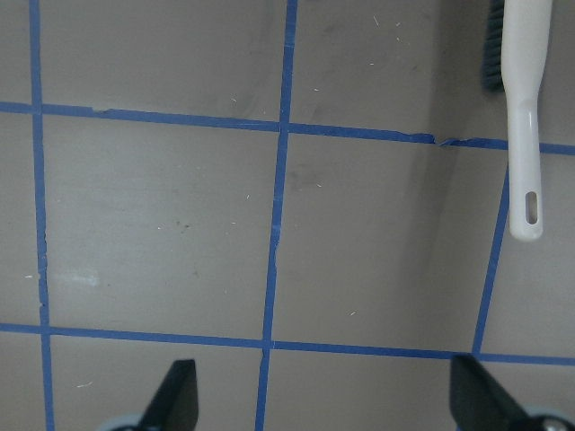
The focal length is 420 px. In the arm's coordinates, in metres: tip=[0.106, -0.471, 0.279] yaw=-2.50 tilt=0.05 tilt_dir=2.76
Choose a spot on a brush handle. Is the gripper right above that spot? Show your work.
Brush handle: pixel (526, 17)
Going straight down, the gripper lands at: (296, 233)
Gap right in the picture ≈ 0.196 m
Gap up in the picture ≈ 0.193 m
Picture right, in the arm's axes = (cos(yaw), sin(yaw)) = (cos(-2.50), sin(-2.50)) = (-0.801, -0.598)
Picture up, in the arm's axes = (-sin(yaw), cos(yaw)) = (0.598, -0.801)
Move = gap right × picture right + gap up × picture up = 0.196 × (-0.801, -0.598) + 0.193 × (0.598, -0.801) = (-0.042, -0.272) m
Goal = tip + move = (0.106, -0.471) + (-0.042, -0.272) = (0.064, -0.743) m
Length of the move = √((-0.042)² + (-0.272)²) = 0.275 m
Lined up (within 0.02 m)? 0.275 ≥ 0.02, so no
